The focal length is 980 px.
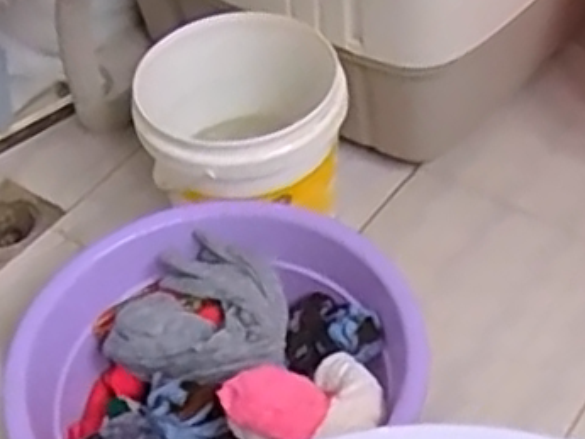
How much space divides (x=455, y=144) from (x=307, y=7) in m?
0.246

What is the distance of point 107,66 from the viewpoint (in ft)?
4.388

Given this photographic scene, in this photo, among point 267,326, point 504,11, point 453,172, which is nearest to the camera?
point 267,326

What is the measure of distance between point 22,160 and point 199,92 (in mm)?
286

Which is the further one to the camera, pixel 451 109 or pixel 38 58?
pixel 38 58

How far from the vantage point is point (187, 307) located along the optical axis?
2.960ft

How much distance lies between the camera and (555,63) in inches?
47.57

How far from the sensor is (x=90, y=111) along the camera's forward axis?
3.779ft

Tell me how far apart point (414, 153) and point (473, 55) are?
0.144 m

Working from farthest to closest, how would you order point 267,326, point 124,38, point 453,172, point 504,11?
point 124,38 → point 453,172 → point 504,11 → point 267,326

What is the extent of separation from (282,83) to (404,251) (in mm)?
228

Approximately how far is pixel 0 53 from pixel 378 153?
44.6 cm

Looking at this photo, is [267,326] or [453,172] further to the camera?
[453,172]

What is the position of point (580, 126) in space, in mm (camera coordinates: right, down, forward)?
(342, -111, 1151)

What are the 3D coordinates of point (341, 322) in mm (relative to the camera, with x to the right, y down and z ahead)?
(45, 94, 888)

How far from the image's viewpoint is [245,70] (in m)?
1.048

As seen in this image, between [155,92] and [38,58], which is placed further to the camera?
[38,58]

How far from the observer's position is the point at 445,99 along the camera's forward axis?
1.046m

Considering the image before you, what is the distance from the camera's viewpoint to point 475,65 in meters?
1.023

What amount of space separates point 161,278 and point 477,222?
356 mm

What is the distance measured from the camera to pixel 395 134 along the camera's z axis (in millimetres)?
1073

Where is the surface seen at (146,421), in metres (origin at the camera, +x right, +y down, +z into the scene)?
(-0.118, 0.163, 0.798)

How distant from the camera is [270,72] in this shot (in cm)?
106.4
